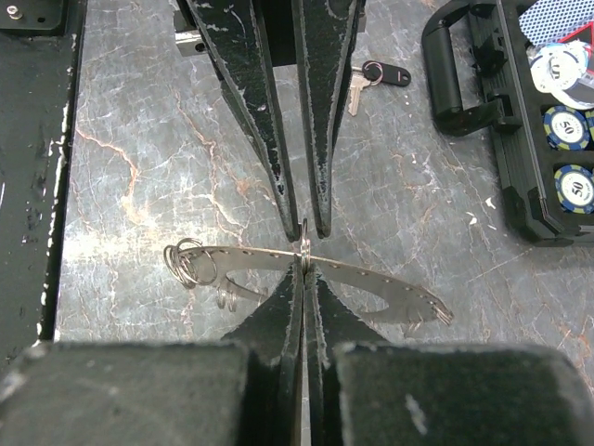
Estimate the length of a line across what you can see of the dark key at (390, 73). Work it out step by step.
True size ≈ 4.7 cm
Opposite edges: (362, 69), (410, 77)
Size in pixels = √((410 - 362)² + (77 - 69)²) = 49 px
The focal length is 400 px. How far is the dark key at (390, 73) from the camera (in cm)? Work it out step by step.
Distance from the camera = focal length × true size / size in pixels = 400 × 4.7 / 49 = 38.4 cm
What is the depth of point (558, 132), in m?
0.316
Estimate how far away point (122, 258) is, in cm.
29.9
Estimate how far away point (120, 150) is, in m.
0.325
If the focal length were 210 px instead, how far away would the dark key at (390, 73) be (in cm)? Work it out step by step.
Distance from the camera = focal length × true size / size in pixels = 210 × 4.7 / 49 = 20.1 cm
